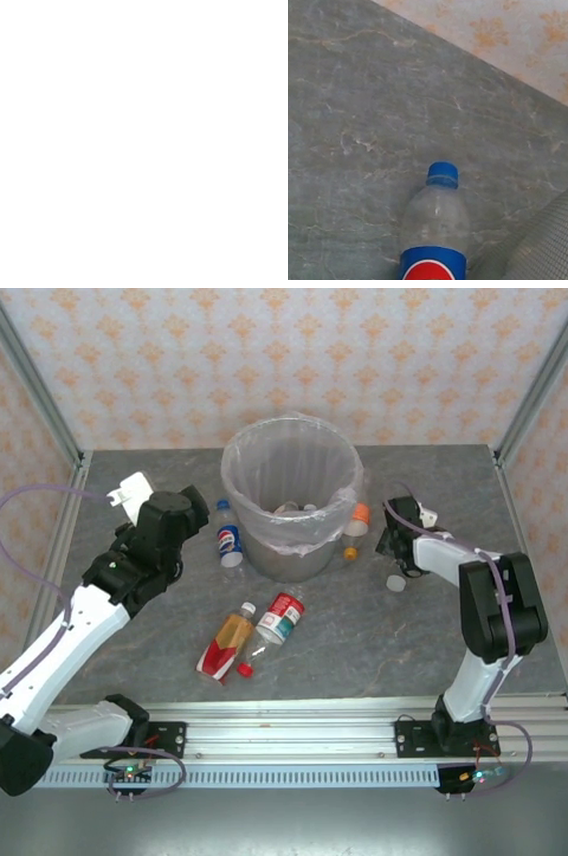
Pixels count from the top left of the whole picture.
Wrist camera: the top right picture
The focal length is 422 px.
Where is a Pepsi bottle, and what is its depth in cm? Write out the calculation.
Position in the image: (430, 227)
Edge pixels: (401, 254), (465, 259)
Size in the image = sqrt((465 - 401)^2 + (259 - 254)^2) = 64 px
Actual size: about 5.4 cm
Depth = focal length * actual size / size in the image = 422 * 5.4 / 64 = 35.6 cm
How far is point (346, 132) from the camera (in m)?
0.447
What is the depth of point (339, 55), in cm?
50.9
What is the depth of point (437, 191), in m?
0.385
